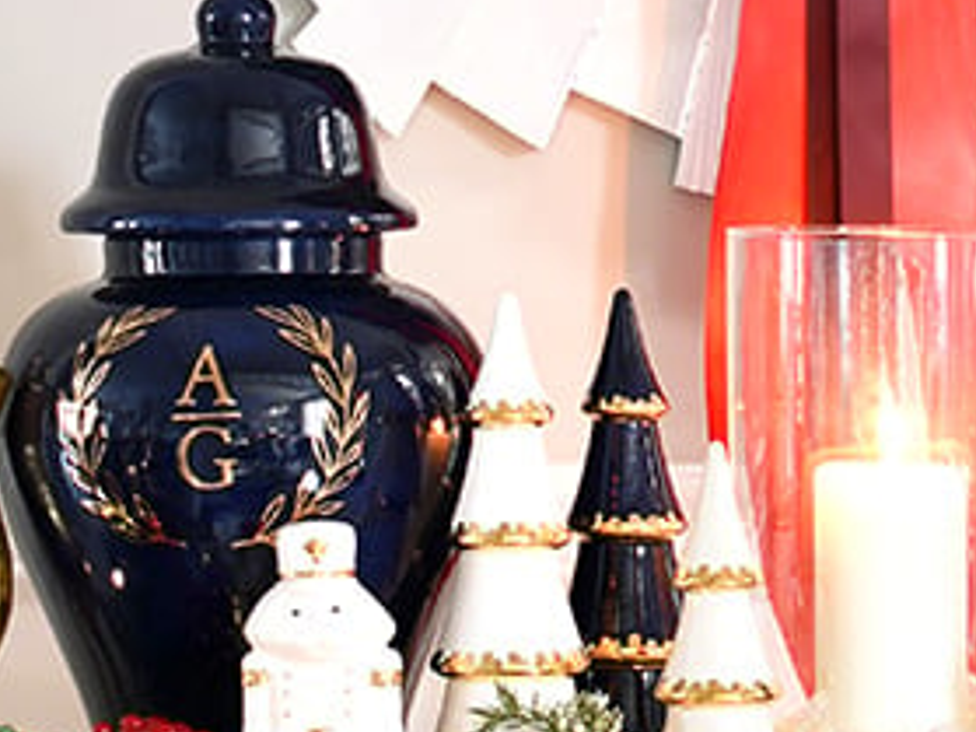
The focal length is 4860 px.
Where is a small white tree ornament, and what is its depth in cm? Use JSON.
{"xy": [501, 562], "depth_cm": 215.9}
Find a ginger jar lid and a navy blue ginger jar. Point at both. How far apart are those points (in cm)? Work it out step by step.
Ginger jar lid: at (236, 141), depth ≈ 223.0 cm
Navy blue ginger jar: at (229, 376), depth ≈ 217.7 cm
Gap in the image plane ≈ 10.2 cm
Depth gap = 223.0 − 217.7 = 5.3 cm
Distance = √(gap in the image plane² + depth gap²) = √(10.2² + 5.3²) = 11.5 cm
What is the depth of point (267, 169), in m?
2.230
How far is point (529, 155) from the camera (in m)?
2.522
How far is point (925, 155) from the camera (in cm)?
239.5
